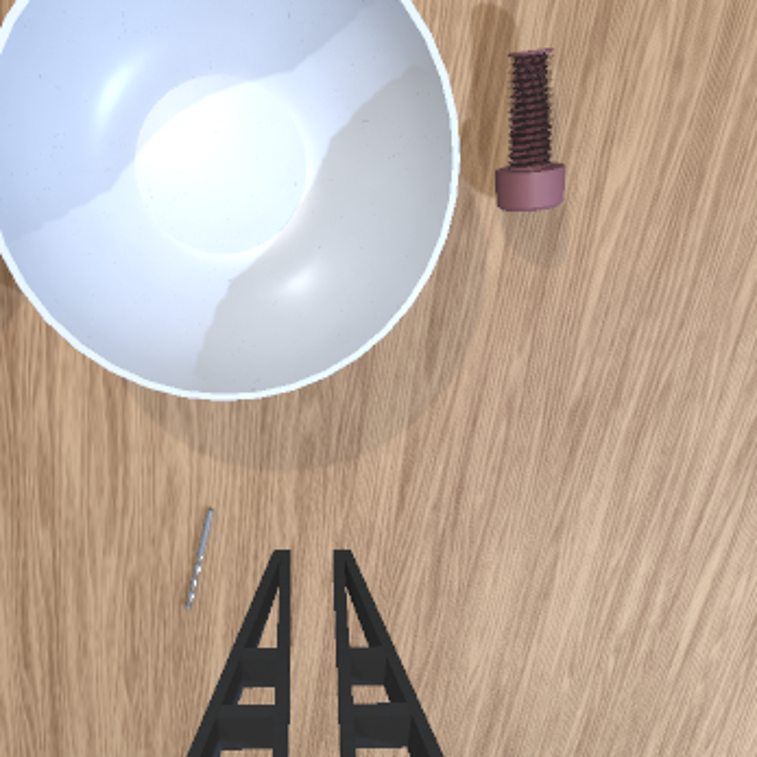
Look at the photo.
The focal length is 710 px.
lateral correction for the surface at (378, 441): 38 millimetres to the right.
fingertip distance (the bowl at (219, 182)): 227 millimetres.
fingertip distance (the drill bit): 270 millimetres.
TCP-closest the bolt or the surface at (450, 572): The bolt.
